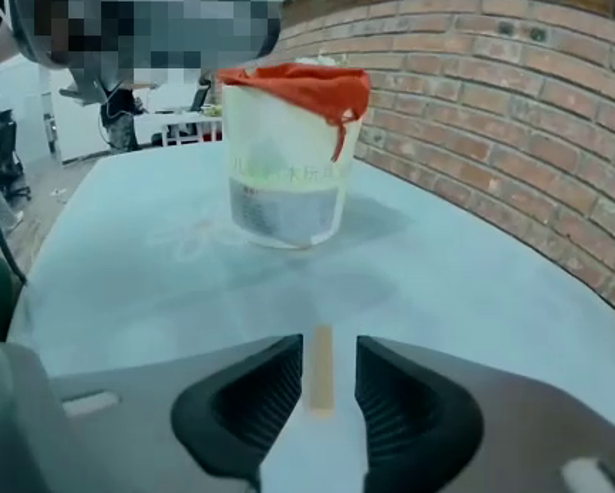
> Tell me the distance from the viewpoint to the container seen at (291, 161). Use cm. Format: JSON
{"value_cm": 21.2}
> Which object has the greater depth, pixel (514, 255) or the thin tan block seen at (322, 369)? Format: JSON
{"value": "pixel (514, 255)"}
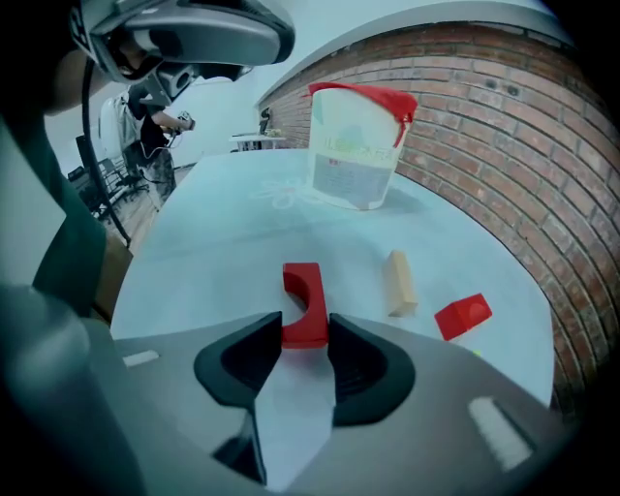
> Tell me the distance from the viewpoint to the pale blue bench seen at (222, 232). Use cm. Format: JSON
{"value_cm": 19.4}
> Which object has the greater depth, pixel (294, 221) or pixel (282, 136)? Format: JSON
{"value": "pixel (282, 136)"}
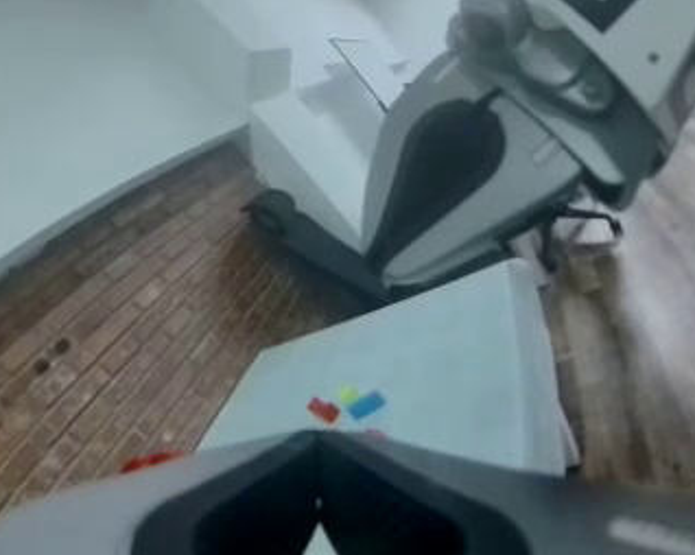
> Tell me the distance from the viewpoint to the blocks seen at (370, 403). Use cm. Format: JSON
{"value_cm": 53.9}
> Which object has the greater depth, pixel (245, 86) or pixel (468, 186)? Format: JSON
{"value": "pixel (245, 86)"}
